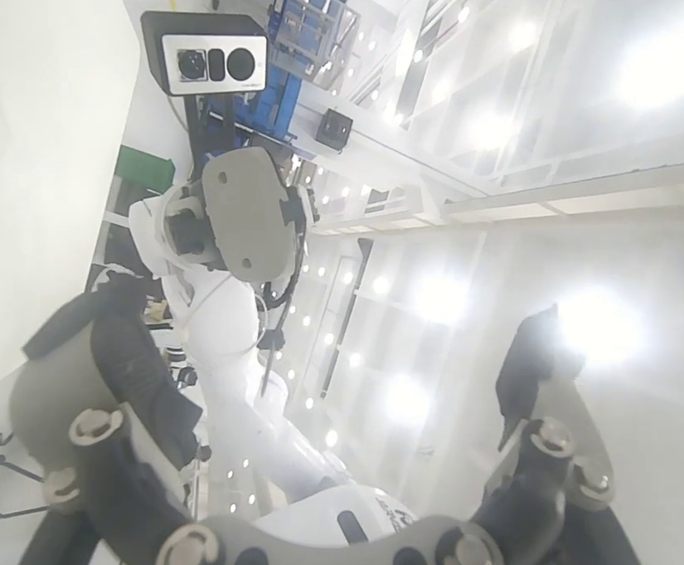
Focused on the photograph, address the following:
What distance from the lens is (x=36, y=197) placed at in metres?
0.472

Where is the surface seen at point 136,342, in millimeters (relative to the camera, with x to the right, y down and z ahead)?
(-54, 16, 95)

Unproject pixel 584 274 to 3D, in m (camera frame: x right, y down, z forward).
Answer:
(1.931, -0.050, 2.980)

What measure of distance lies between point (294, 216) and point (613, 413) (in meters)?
3.057

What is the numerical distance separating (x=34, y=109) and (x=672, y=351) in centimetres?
306.8

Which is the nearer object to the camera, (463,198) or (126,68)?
(126,68)

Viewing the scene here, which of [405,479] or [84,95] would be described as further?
[405,479]

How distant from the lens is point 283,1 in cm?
459.3

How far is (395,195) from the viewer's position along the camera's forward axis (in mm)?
4935

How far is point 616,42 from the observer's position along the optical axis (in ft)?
10.233

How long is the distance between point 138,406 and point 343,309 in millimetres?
6296

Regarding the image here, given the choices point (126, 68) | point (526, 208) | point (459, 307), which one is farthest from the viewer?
point (459, 307)

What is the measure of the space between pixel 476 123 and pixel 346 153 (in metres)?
1.799

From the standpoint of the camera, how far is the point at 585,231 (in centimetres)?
306.2

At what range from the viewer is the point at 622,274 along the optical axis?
2.722 meters

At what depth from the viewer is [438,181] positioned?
4.245m

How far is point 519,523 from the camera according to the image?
0.217 feet

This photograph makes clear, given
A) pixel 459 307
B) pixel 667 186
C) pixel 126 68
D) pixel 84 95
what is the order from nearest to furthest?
pixel 84 95 → pixel 126 68 → pixel 667 186 → pixel 459 307

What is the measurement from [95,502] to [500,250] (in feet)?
13.601

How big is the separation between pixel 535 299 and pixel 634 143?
1.320 m

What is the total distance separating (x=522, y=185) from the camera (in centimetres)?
375.1

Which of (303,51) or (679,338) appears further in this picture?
(303,51)

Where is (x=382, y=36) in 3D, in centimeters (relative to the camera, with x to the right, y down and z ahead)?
(64.9, -391.6, 622.2)
